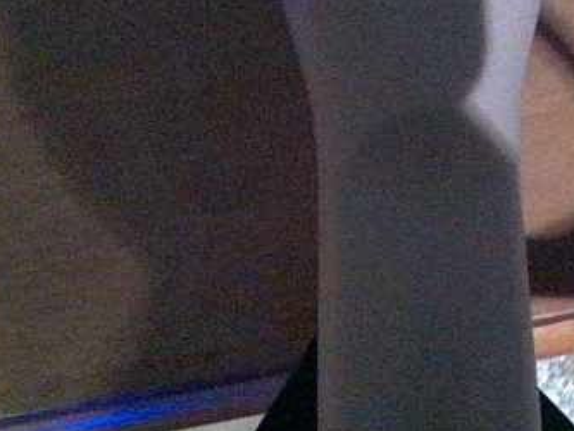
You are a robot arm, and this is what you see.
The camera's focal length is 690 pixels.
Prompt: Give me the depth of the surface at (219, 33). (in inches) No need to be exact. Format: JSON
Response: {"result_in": 6}

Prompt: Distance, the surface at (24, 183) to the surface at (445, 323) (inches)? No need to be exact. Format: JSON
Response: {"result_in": 5}

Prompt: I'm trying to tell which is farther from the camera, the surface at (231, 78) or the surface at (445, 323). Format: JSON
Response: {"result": "surface at (231, 78)"}

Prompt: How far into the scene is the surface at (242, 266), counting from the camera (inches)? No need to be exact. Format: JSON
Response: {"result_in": 6}

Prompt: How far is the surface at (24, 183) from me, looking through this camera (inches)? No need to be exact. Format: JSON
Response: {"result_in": 6}

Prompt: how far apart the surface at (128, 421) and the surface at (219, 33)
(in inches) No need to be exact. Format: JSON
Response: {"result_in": 3}

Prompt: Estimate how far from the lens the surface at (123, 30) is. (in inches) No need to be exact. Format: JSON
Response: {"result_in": 6}

